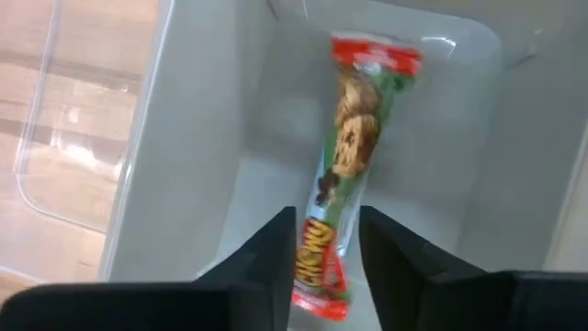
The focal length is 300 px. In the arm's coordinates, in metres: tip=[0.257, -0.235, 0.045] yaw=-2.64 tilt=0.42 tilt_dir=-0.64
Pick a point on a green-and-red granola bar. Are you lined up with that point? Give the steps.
Green-and-red granola bar: at (347, 157)
Where the gripper would land: (328, 212)
Gap right in the image ≈ 0.008 m
Gap up in the image ≈ 0.022 m
Image right, in the arm's axes = (cos(yaw), sin(yaw)) = (cos(-2.64), sin(-2.64)) = (-0.877, -0.481)
Image up, in the arm's axes = (-sin(yaw), cos(yaw)) = (0.481, -0.877)
Move = gap right × image right + gap up × image up = 0.008 × (-0.877, -0.481) + 0.022 × (0.481, -0.877) = (0.004, -0.023) m
Goal = tip + move = (0.257, -0.235) + (0.004, -0.023) = (0.261, -0.258) m
Distance to move = √(0.004² + (-0.023)²) = 0.023 m
Lined up (within 0.02 m)? 0.023 ≥ 0.02, so no
